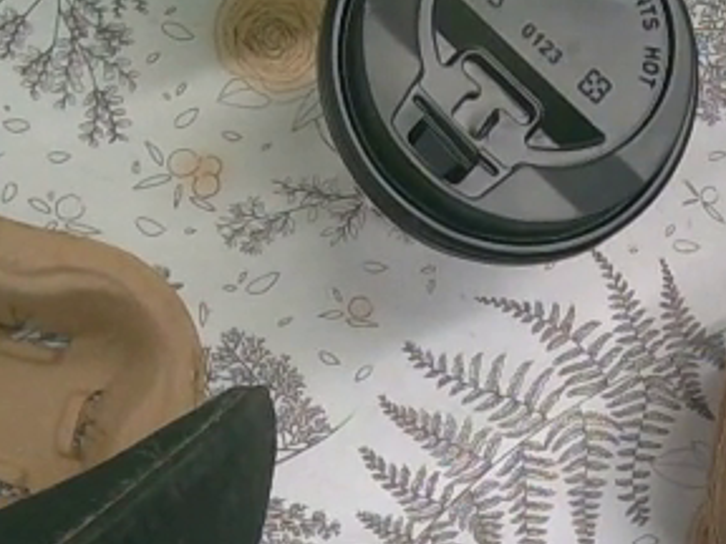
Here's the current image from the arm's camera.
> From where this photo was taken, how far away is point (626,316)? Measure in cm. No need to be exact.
34 cm.
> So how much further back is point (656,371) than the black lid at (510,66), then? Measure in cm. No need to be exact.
12 cm.
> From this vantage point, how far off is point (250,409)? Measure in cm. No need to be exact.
14 cm.
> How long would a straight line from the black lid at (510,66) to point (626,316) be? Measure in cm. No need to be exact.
15 cm.
